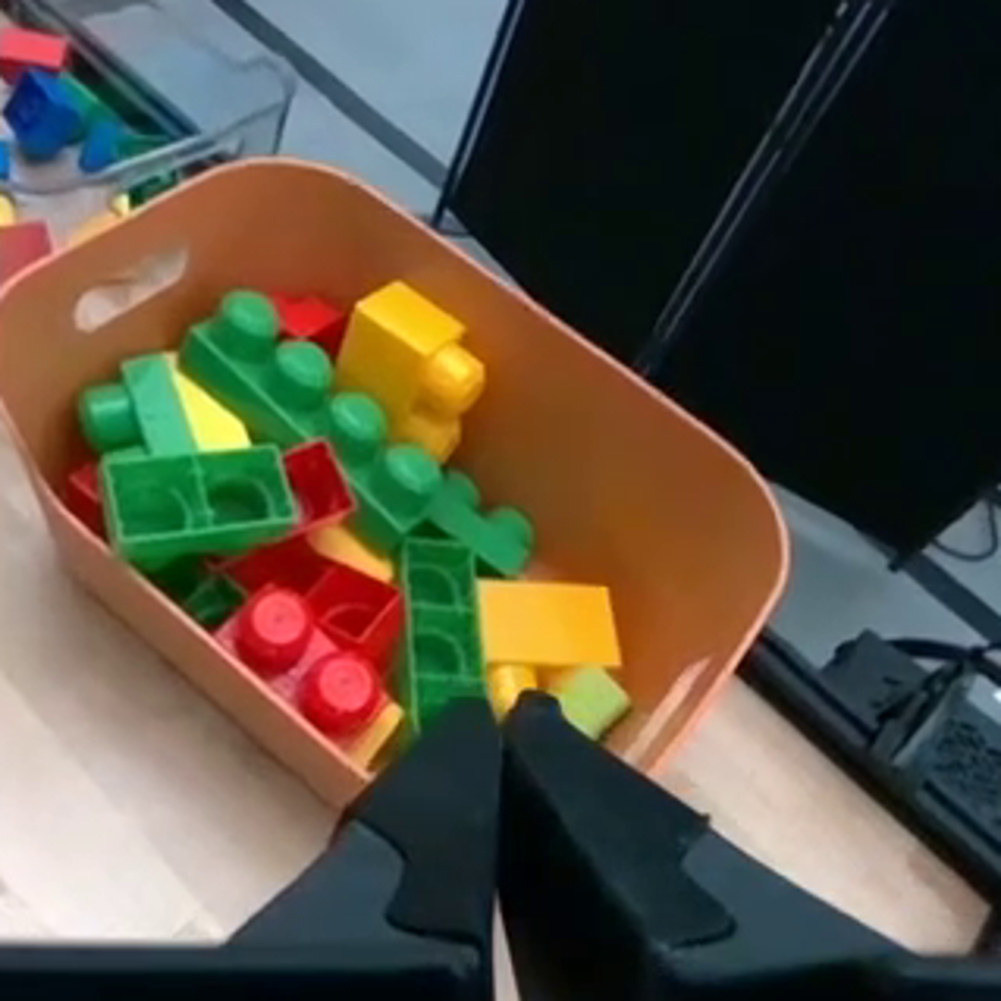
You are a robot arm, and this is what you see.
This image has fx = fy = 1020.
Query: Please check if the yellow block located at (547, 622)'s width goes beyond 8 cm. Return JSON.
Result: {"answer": false}
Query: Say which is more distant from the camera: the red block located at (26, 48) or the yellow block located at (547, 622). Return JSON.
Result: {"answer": "red block"}
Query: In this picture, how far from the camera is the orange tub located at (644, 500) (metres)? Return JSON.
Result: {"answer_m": 0.417}
